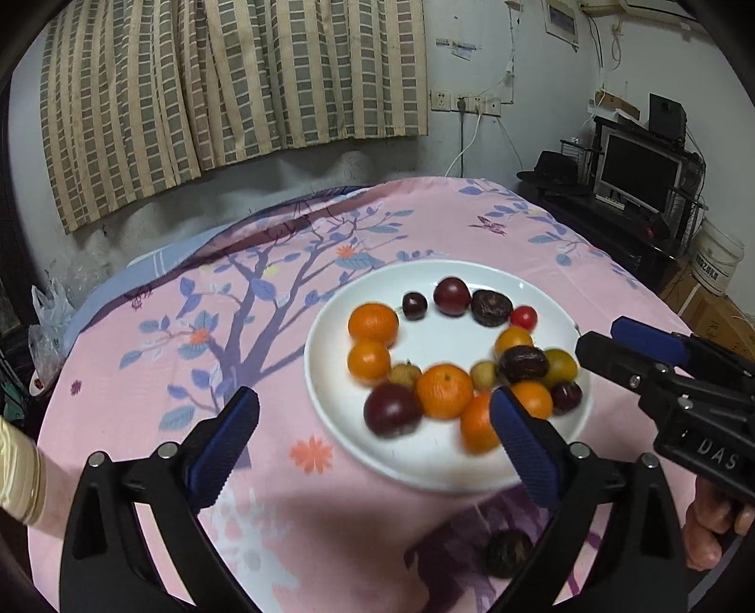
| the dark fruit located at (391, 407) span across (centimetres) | 3.9 |
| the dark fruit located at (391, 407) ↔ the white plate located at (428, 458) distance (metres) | 0.050 |
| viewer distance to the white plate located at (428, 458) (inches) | 7.3 |
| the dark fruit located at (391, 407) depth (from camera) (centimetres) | 18.4 |
